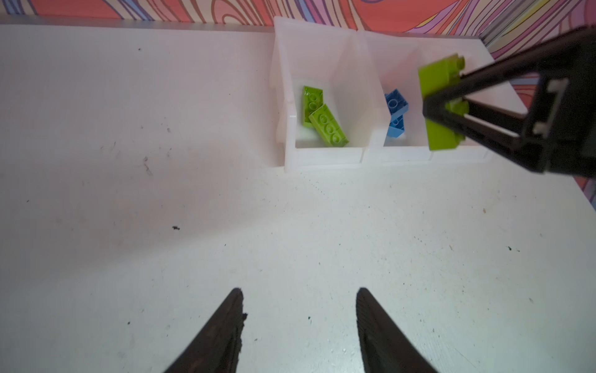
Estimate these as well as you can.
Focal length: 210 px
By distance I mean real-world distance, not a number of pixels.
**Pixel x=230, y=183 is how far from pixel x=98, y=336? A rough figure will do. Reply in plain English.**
~174 millimeters

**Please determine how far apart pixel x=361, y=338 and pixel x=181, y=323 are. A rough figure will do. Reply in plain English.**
198 millimeters or so.

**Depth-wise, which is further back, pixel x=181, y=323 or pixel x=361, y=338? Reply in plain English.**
Looks like pixel x=181, y=323.

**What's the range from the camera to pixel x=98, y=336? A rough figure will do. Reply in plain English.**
Depth: 185 millimeters.

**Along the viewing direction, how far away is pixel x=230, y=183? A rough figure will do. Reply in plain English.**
Pixel x=230, y=183 sits about 261 millimeters away.

